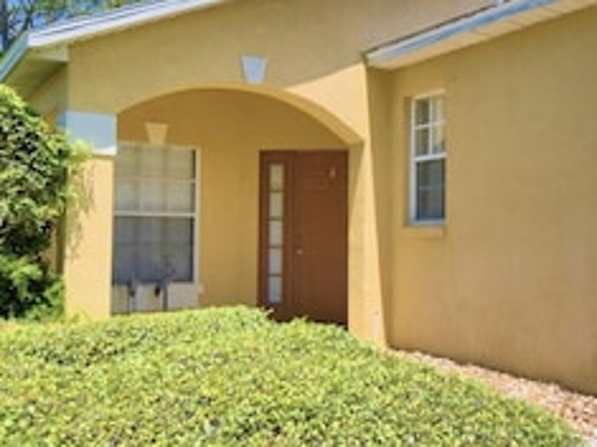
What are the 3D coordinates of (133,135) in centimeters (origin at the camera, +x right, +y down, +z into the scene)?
(-215, -125, 1118)

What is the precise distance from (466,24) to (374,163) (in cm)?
232

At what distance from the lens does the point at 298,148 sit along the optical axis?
11.3 m

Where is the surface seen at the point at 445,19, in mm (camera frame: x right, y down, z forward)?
(2031, -2826, 9738)

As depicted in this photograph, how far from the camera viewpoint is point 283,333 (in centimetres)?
584

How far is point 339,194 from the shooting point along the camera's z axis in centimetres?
1093

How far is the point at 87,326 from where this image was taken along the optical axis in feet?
21.4

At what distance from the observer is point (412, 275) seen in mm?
8911

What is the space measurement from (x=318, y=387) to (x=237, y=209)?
771 centimetres

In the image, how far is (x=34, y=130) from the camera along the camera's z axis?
27.2ft

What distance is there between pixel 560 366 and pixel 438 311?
2007 mm

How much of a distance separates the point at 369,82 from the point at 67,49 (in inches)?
130

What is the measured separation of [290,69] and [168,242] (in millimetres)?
3781

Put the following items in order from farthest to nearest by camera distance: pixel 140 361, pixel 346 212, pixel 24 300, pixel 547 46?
pixel 346 212
pixel 24 300
pixel 547 46
pixel 140 361

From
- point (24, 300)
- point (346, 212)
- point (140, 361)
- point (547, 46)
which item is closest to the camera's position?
point (140, 361)

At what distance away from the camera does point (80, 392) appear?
443 cm

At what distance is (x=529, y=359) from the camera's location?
707 cm

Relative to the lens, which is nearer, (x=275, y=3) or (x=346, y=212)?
(x=275, y=3)

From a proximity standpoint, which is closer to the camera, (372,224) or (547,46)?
(547,46)

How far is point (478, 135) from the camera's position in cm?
781

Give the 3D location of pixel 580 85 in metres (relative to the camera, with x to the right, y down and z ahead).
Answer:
(2.66, -1.33, 6.44)

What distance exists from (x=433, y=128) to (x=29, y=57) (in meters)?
4.28
